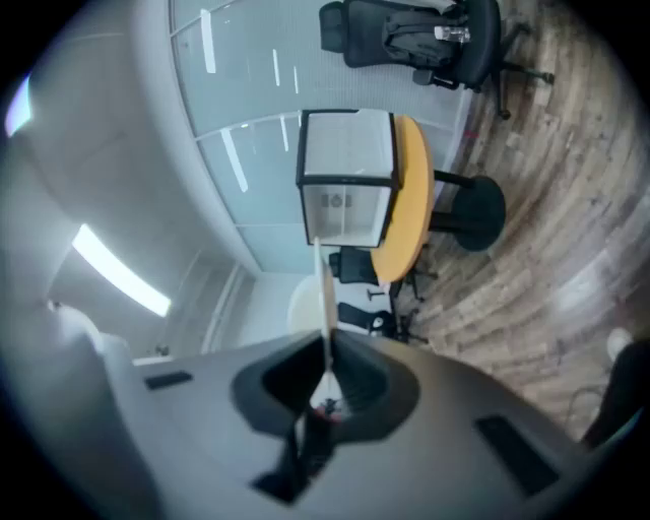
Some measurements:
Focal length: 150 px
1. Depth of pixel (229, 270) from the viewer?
The camera is 247 centimeters from pixel (229, 270).
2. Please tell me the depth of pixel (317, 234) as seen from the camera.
Close to 96 centimeters.
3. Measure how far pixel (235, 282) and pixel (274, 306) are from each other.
About 80 centimeters apart.
